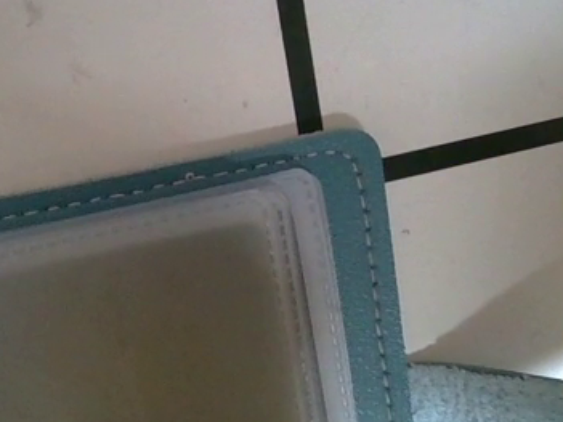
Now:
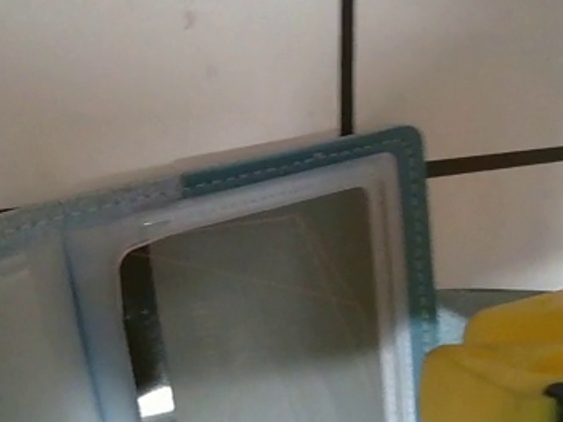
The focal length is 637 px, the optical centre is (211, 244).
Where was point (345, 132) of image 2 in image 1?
[301, 127]
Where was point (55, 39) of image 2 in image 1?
out of view
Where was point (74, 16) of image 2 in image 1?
out of view
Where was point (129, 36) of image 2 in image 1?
out of view
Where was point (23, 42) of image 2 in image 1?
out of view
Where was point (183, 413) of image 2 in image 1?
out of view
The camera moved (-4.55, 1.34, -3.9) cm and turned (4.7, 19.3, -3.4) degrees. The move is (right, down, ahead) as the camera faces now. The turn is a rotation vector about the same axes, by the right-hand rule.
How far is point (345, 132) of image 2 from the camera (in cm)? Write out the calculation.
In image 1: (301, 127)
Lens distortion: small
Without the rotation = (301, 127) rotated by (-4.7, -19.3, 3.4) degrees = (90, 179)
Parallax in x = 90 - 345 = -255 px
Pixels from centre = 90 - 211 = -121 px
Depth = (focal length * move right - pixels from centre * move ahead) / parallax = (637 * (-4.55) - (-121) * (-3.9)) / (-255) = (-2898.35 - 471.9) / (-255) = -3370.25 / (-255) = 13.2 cm
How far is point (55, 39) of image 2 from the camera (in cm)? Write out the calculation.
In image 1: out of view, so can't triangulate
Depth by eye ~ 10.4 cm
